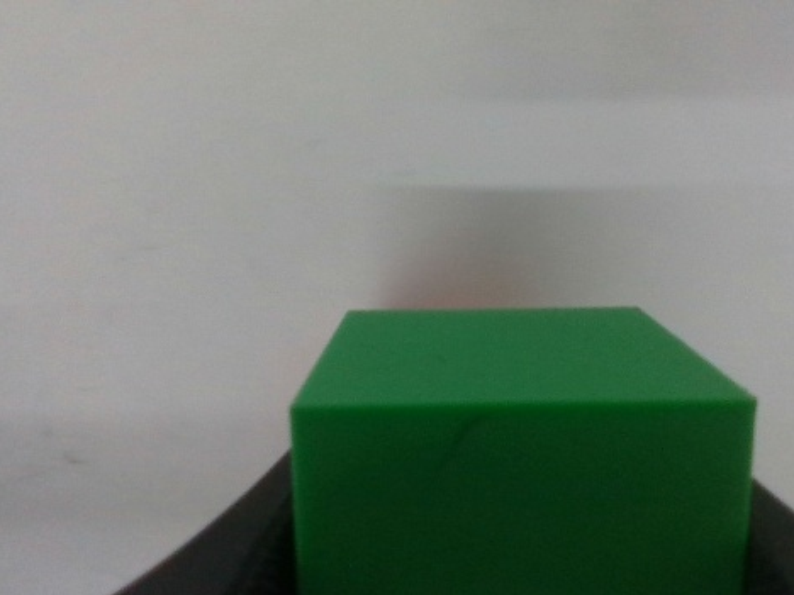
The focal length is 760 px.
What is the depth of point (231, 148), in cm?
24.8
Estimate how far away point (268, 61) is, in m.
0.249
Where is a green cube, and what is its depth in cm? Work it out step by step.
Location: (523, 438)
Edges: (294, 459), (750, 459)
Span in the image = 750 - 294 = 456 px
Physical span ~ 5.6 cm
Depth = focal length * physical span / span in the image = 760 * 5.6 / 456 = 9.3 cm
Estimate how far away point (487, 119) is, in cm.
24.9
